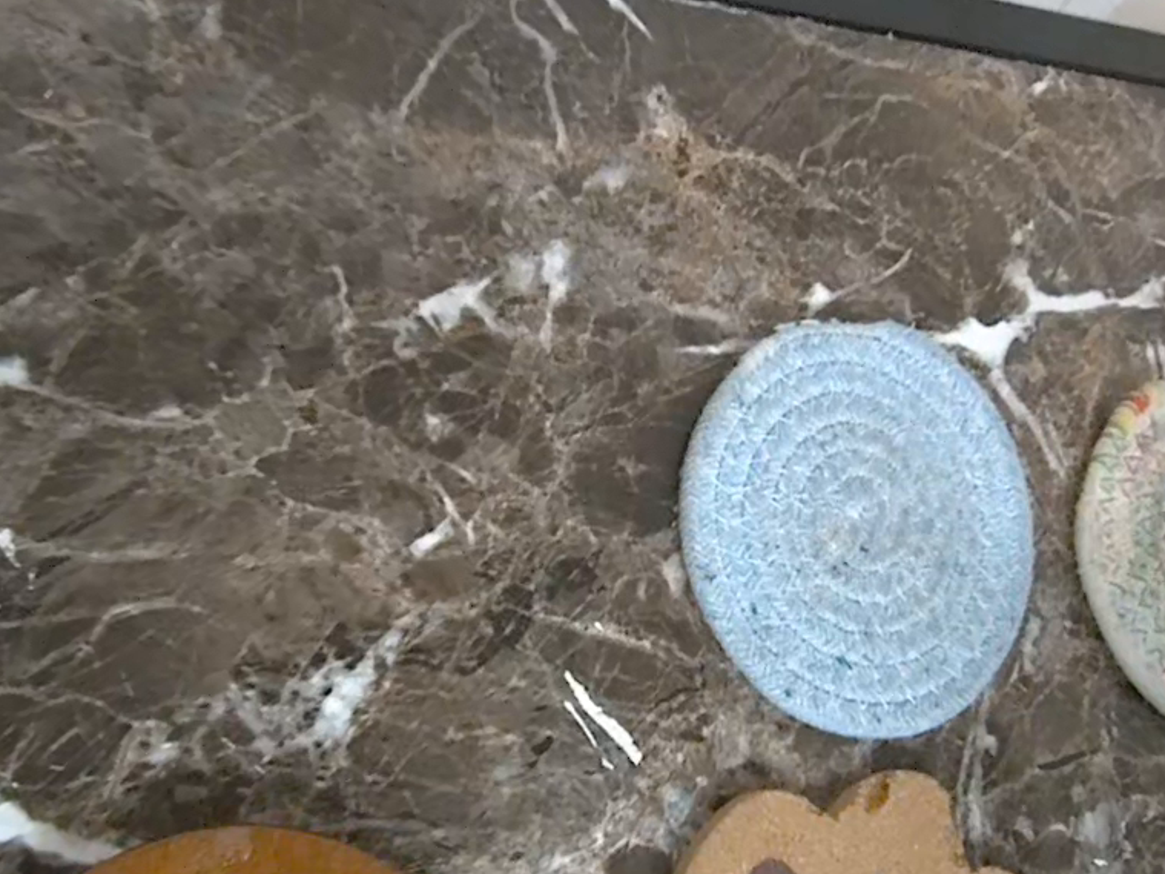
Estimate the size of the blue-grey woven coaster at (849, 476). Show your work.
Actual span ≈ 10.4 cm
Opposite edges: (856, 324), (856, 736)
Apparent span = 736 - 324 = 412 px
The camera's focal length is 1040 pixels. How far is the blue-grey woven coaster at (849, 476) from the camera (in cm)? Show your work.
Depth = focal length * actual span / apparent span = 1040 * 10.4 / 412 = 26.3 cm
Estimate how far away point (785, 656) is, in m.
0.258
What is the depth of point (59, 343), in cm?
22.0
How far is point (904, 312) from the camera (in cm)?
30.5
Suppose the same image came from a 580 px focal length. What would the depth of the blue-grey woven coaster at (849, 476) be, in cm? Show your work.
Depth = focal length * actual span / apparent span = 580 * 10.4 / 412 = 14.6 cm
